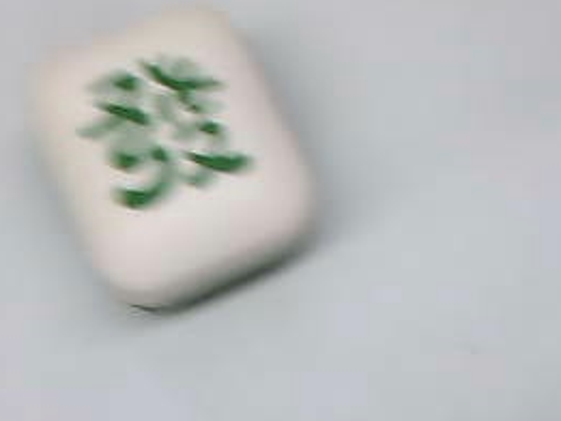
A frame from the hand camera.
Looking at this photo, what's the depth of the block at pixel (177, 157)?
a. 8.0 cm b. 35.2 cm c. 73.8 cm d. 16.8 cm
b
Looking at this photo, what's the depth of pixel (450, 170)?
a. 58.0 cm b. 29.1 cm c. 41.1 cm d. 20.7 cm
c
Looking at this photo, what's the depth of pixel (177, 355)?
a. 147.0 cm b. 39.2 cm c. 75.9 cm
b
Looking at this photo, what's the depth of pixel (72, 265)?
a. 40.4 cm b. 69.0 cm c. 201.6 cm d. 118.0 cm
a
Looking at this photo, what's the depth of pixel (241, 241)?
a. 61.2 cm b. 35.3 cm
b
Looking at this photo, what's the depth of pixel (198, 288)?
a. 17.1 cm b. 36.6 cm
b
